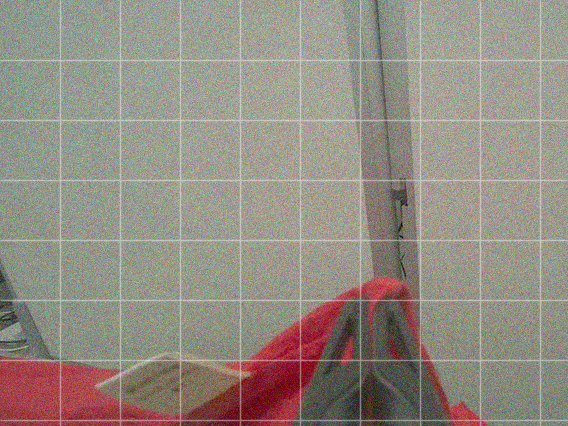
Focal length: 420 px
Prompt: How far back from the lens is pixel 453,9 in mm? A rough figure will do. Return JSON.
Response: {"estimate_mm": 428}

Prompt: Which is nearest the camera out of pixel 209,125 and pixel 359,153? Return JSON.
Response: {"estimate": "pixel 359,153"}

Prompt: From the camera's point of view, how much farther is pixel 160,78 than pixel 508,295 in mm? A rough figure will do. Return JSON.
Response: {"estimate_mm": 232}

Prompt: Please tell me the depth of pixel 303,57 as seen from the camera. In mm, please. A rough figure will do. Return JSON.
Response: {"estimate_mm": 543}

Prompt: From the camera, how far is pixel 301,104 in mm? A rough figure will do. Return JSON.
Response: {"estimate_mm": 562}

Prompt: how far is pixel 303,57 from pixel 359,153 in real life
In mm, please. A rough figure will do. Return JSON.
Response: {"estimate_mm": 131}

